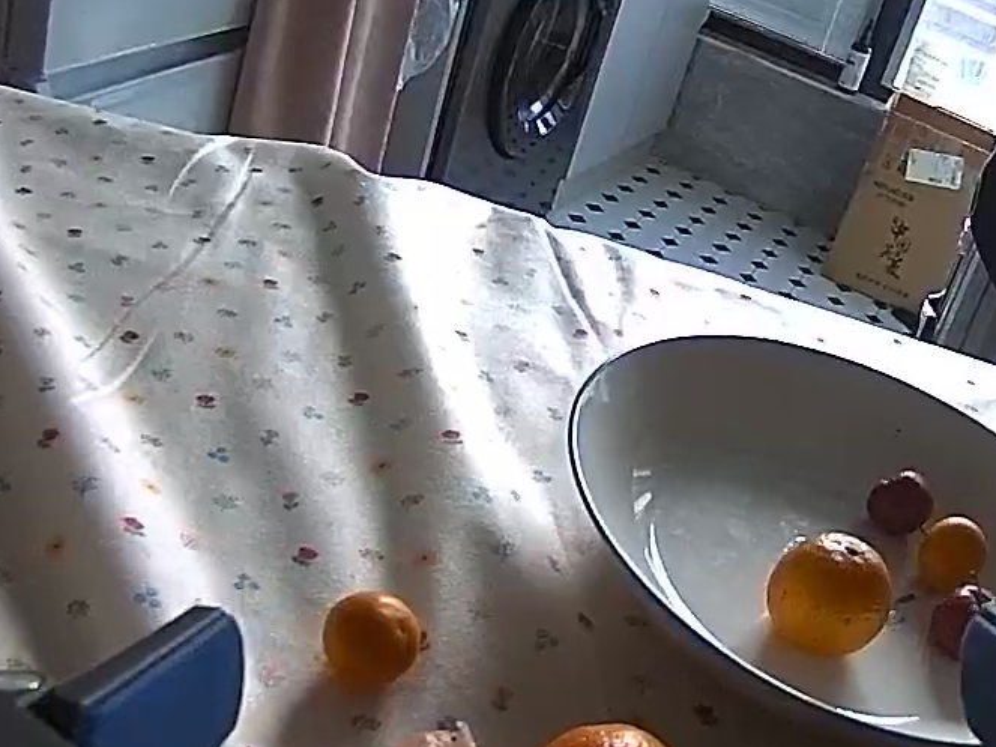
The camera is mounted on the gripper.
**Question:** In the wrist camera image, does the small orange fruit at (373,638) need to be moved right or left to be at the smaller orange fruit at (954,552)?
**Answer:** right

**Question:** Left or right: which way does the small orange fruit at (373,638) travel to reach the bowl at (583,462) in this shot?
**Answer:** right

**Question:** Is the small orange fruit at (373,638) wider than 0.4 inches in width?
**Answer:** yep

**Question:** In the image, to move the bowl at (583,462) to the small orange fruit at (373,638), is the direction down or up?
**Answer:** down

